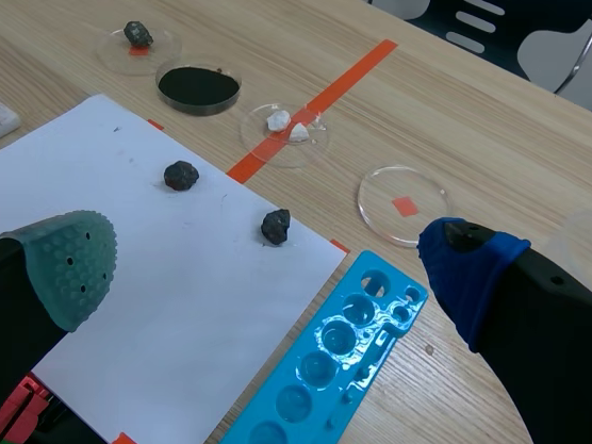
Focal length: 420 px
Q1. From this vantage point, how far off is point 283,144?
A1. 0.419 meters

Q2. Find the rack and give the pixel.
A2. 328,366

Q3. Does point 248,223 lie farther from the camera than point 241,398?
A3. yes

